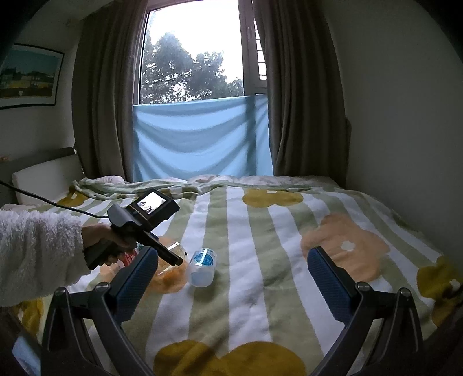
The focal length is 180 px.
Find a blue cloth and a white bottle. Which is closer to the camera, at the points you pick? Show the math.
Blue cloth: at (202, 139), depth ≈ 123.3 cm
White bottle: at (202, 266), depth ≈ 33.0 cm
Comparison: 33.0 < 123.3
Closer: white bottle
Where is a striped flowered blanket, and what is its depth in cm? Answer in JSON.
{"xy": [260, 260], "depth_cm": 40.9}
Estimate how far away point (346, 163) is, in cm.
101.0
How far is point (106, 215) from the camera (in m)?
0.647
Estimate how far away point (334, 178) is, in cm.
109.2
